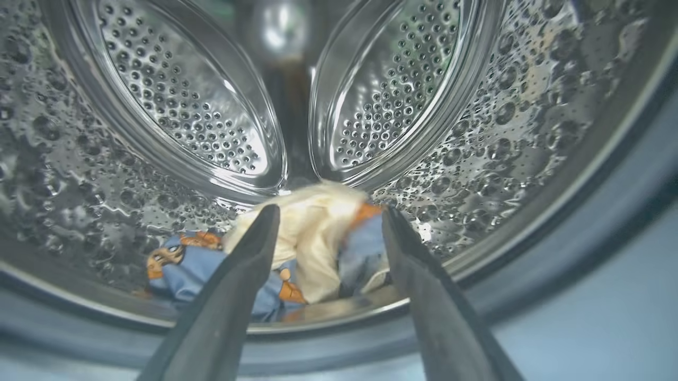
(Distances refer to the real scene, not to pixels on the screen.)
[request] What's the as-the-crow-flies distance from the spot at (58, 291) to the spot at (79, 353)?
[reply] 3.9 cm
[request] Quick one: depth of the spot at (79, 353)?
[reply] 13.0 cm
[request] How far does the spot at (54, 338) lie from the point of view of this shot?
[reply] 12.9 cm
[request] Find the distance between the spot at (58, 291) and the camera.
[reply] 14.3 cm
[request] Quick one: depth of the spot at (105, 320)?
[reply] 14.7 cm
